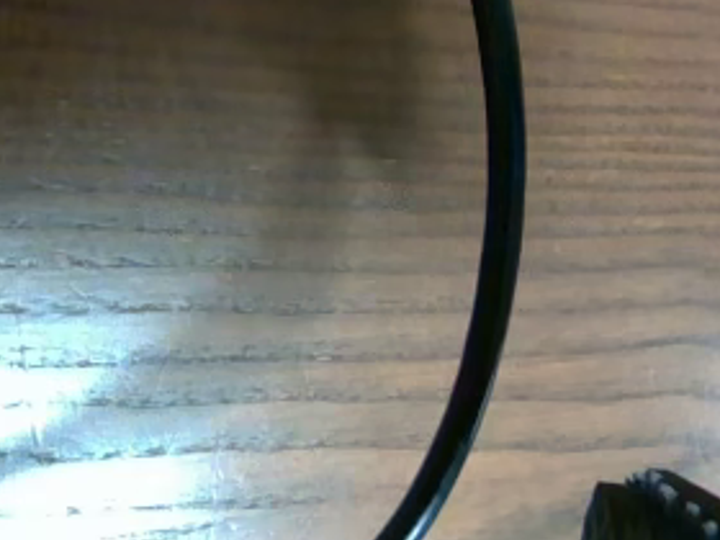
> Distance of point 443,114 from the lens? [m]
about 0.136 metres
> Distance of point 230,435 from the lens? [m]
about 0.139 metres
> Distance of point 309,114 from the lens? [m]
about 0.126 metres
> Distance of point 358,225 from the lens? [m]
about 0.136 metres
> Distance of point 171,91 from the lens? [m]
about 0.115 metres
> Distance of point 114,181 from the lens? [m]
about 0.115 metres
